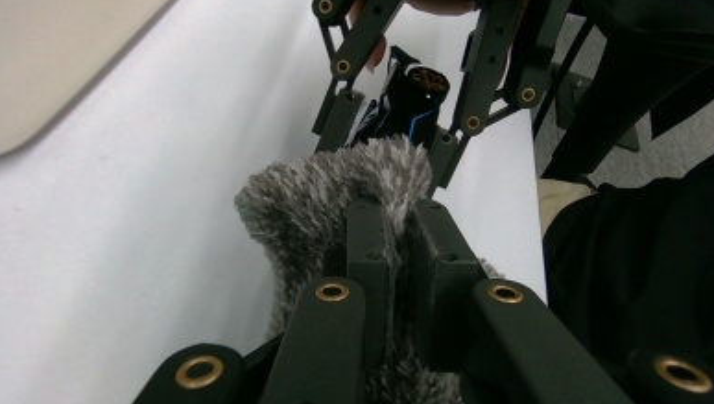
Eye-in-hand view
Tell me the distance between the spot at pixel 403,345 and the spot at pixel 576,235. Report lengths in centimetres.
33.1
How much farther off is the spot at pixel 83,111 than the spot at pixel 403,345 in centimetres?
13.5
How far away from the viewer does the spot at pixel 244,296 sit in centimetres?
19.6
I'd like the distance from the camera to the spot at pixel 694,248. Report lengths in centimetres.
30.4
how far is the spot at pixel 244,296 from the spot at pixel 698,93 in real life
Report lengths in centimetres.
115.8
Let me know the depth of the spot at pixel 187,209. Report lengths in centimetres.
21.3
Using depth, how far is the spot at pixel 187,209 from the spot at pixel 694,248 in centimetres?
36.2
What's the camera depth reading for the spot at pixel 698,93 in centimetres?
92.3
